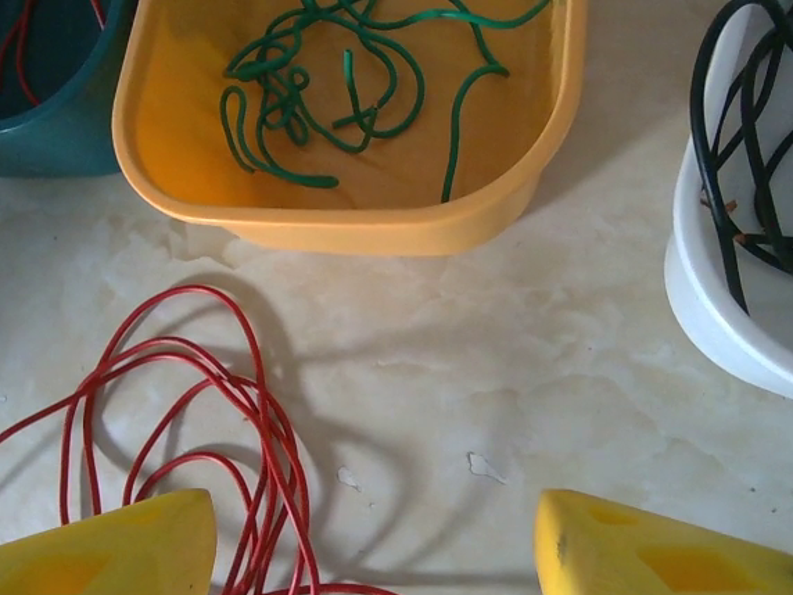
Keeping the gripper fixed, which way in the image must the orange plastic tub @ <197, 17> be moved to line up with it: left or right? right
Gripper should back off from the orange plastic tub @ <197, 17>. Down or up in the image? down
